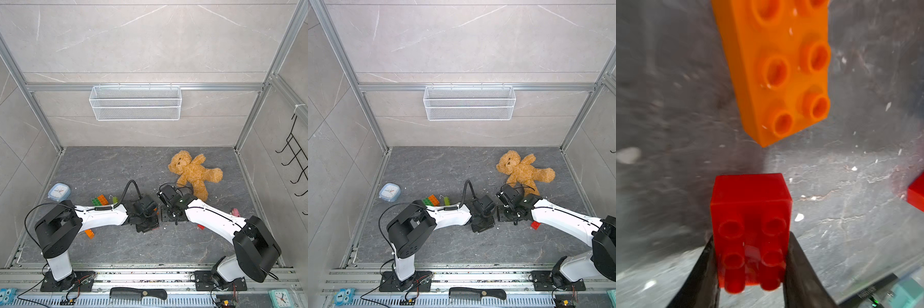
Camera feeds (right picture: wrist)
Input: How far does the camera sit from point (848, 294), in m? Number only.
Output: 0.289
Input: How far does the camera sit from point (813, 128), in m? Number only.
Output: 0.101
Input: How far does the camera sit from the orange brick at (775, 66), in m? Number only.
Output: 0.051
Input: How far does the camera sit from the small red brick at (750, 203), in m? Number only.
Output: 0.068
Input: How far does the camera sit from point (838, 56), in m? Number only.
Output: 0.088
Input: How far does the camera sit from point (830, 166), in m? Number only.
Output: 0.124
